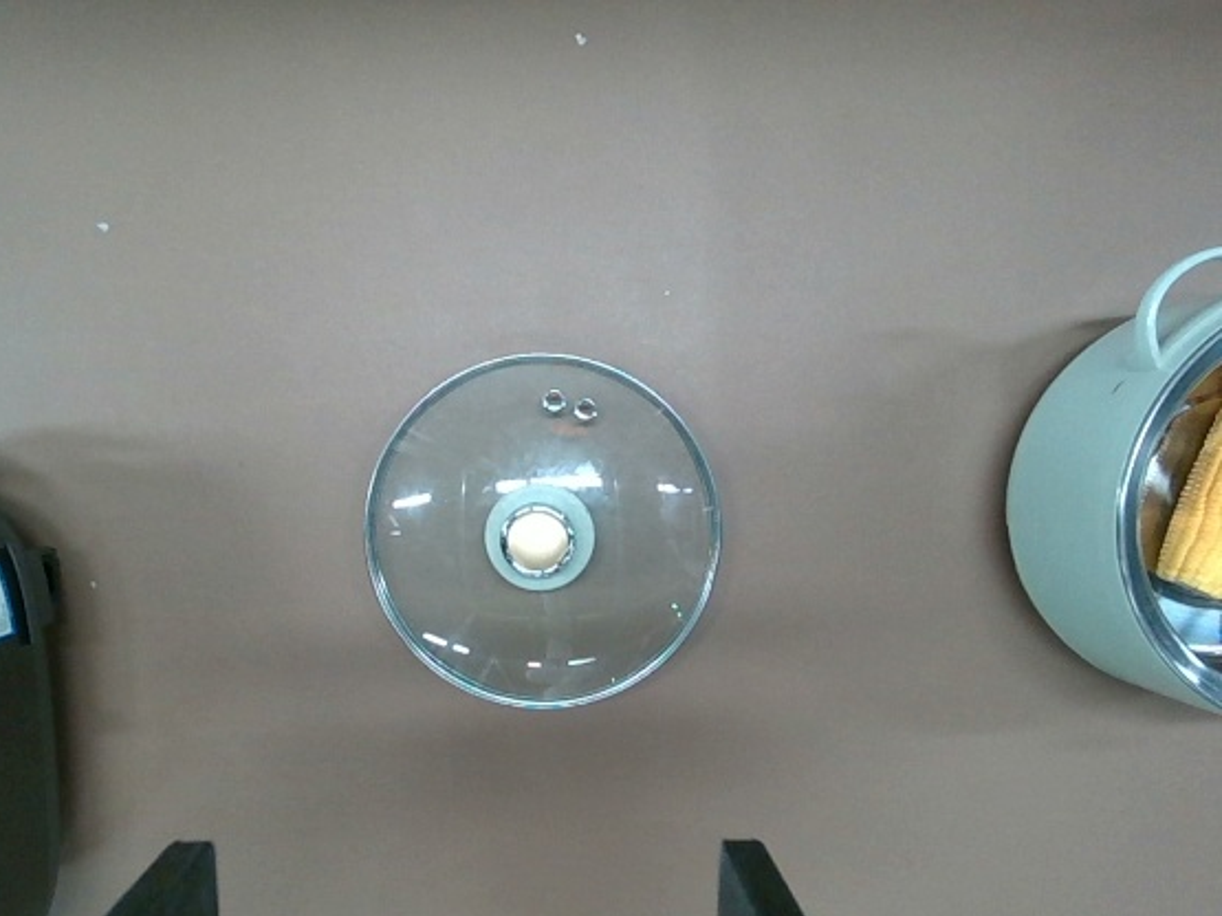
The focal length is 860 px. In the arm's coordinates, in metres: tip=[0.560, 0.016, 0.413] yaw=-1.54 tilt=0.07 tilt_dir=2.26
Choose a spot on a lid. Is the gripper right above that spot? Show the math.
Lid: pixel (540, 542)
Spot straight below the gripper: (542, 561)
Offset right in the picture ≈ -0.002 m
Offset up in the picture ≈ 0.012 m
Picture right, in the arm's axes = (cos(yaw), sin(yaw)) = (cos(-1.54), sin(-1.54)) = (0.031, -1.000)
Picture up, in the arm's axes = (-sin(yaw), cos(yaw)) = (1.000, 0.031)
Move = offset right × picture right + offset up × picture up = -0.002 × (0.031, -1.000) + 0.012 × (1.000, 0.031) = (0.012, 0.002) m
New position = tip + move = (0.560, 0.016) + (0.012, 0.002) = (0.572, 0.018) m
Distance to move = √(0.012² + 0.002²) = 0.012 m
Lined up (within 0.02 m)? 0.012 < 0.02, so yes
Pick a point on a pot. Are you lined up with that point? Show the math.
Pot: pixel (1102, 551)
Spot straight below the gripper: (542, 561)
Offset right in the picture ≈ 0.302 m
Offset up in the picture ≈ 0.011 m
Picture right, in the arm's axes = (cos(yaw), sin(yaw)) = (cos(-1.54), sin(-1.54)) = (0.031, -1.000)
Picture up, in the arm's axes = (-sin(yaw), cos(yaw)) = (1.000, 0.031)
Move = offset right × picture right + offset up × picture up = 0.302 × (0.031, -1.000) + 0.011 × (1.000, 0.031) = (0.020, -0.302) m
New position = tip + move = (0.560, 0.016) + (0.020, -0.302) = (0.580, -0.286) m
Distance to move = √(0.020² + (-0.302)²) = 0.303 m
Lined up (within 0.02 m)? 0.303 ≥ 0.02, so no
